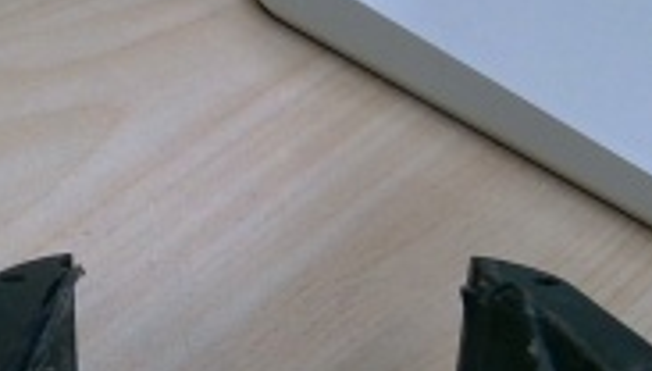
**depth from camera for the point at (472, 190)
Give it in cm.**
I'd estimate 16.1 cm.

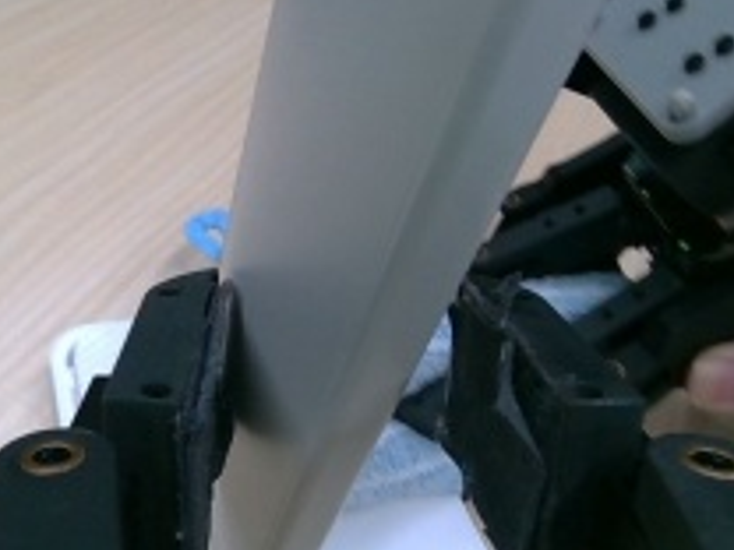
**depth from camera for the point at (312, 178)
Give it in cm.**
I'd estimate 8.6 cm.

